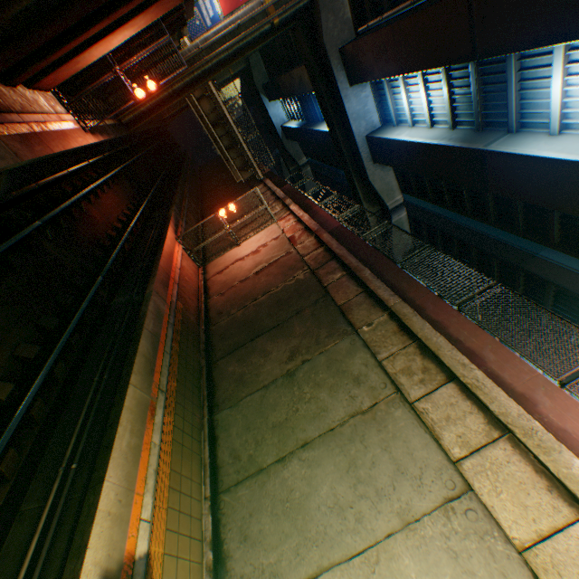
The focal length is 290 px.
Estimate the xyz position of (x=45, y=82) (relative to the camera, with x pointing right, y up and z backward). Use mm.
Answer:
(-8119, 6884, -9641)

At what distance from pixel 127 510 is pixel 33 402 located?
264 cm

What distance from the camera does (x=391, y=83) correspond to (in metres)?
17.8

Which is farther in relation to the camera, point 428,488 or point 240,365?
point 240,365

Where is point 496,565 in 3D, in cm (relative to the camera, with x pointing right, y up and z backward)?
(278, -371, -389)

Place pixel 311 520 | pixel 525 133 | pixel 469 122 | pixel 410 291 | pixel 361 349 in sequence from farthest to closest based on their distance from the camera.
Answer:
pixel 469 122 > pixel 525 133 > pixel 410 291 > pixel 361 349 > pixel 311 520

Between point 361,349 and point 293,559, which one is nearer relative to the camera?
point 293,559

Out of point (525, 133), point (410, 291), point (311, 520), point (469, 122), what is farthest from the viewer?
point (469, 122)

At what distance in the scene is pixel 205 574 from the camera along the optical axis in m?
5.26

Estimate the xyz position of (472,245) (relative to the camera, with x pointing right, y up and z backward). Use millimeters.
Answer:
(12231, 2929, -19328)

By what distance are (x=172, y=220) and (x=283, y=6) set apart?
45.6ft

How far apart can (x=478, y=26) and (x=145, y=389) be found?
15113 mm

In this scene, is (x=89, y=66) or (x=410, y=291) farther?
(x=89, y=66)

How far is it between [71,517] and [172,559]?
178 cm

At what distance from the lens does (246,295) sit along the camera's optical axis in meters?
11.9

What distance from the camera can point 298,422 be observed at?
6.74 meters

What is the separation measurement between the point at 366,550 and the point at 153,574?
3311mm

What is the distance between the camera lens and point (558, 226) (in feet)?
43.4

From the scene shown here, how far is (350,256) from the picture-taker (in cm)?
1010

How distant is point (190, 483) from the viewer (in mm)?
6191

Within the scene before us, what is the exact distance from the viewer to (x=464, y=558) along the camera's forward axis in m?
4.06

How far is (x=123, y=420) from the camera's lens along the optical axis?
5.53 metres

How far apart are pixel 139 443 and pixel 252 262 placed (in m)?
9.28
